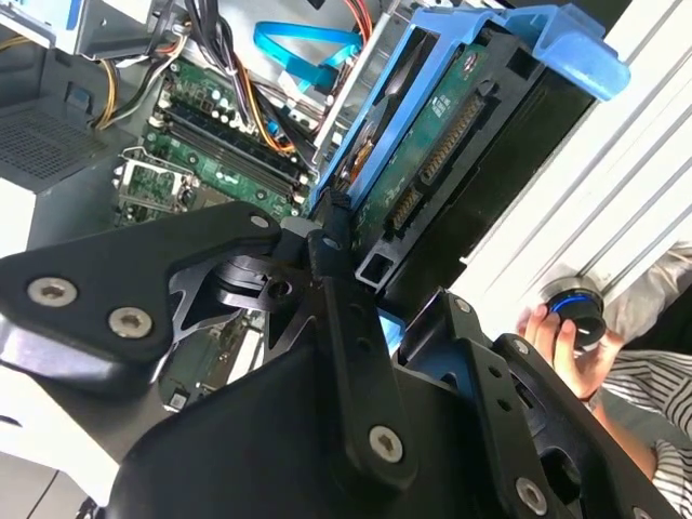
Of the spot at pixel x=131, y=391 and the spot at pixel x=195, y=318, the one sitting further away is the spot at pixel x=195, y=318.
The distance between the camera and the spot at pixel x=433, y=332 comes out to 116 mm.
In this image, the depth of the spot at pixel x=648, y=77 is roughly 381 mm.
Between the spot at pixel x=131, y=391 and the spot at pixel x=601, y=468, the distance is 89 mm.
In this image, the depth of the spot at pixel x=601, y=468 is roughly 84 mm.
